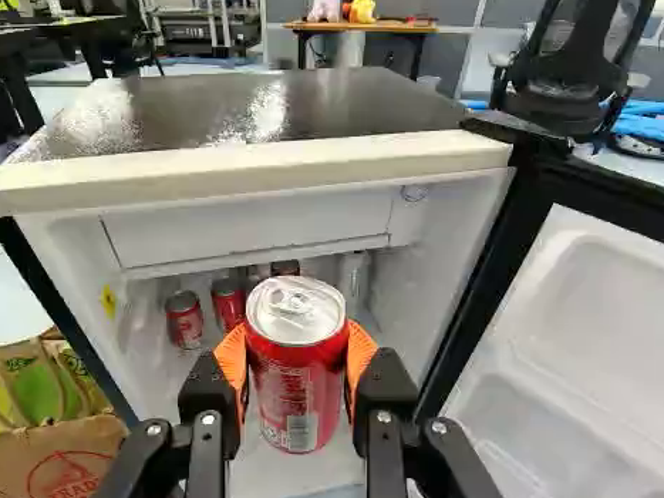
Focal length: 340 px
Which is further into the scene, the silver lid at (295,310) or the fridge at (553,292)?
The fridge is further.
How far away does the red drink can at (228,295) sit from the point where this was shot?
I'd estimate 59.0cm.
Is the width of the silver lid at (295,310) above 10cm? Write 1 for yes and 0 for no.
0
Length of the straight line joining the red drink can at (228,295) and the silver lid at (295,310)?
About 43.0cm, straight-line.
